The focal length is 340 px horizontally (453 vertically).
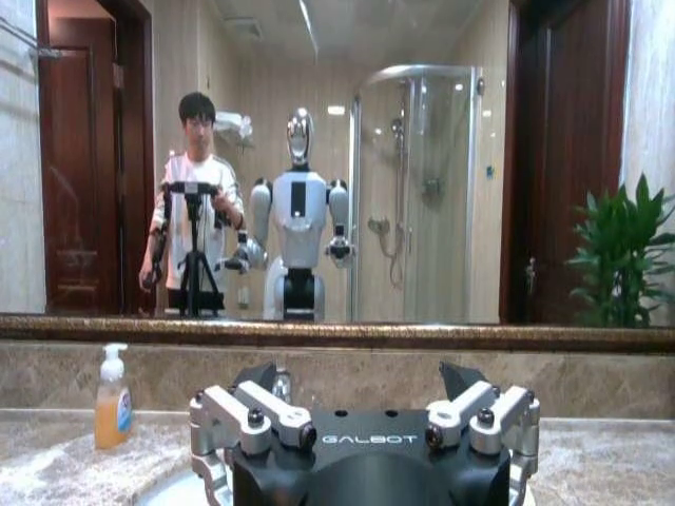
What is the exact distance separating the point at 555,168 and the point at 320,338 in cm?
148.4

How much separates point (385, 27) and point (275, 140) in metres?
1.20

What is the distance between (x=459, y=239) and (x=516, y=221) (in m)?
0.89

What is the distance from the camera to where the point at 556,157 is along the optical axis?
1.68m

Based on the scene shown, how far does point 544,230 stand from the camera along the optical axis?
5.799ft

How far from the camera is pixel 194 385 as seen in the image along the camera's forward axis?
2.711ft

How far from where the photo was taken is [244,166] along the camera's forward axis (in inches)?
124.03

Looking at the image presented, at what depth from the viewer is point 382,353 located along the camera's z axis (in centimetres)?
82.7

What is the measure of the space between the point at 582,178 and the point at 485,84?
989mm

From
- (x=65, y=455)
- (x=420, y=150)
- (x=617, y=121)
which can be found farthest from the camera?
(x=420, y=150)

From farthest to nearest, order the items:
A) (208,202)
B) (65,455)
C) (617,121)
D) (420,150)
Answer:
1. (420,150)
2. (208,202)
3. (617,121)
4. (65,455)

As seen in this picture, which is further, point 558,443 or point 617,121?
point 617,121

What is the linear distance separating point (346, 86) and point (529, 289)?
6.720ft

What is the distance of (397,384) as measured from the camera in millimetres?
827

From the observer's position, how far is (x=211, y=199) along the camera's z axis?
5.987ft

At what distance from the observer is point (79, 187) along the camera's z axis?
6.836 ft

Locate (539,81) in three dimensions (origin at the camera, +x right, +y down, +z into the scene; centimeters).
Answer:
(105.0, -69.3, 181.0)

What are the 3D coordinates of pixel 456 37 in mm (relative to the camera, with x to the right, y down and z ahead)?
(918, -1310, 2732)

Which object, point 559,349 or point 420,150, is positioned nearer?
point 559,349

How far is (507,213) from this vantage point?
1945 millimetres

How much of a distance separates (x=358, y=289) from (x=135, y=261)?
1775mm

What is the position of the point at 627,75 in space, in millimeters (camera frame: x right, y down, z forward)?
(962, -455, 1152)

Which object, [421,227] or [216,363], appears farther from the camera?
[421,227]
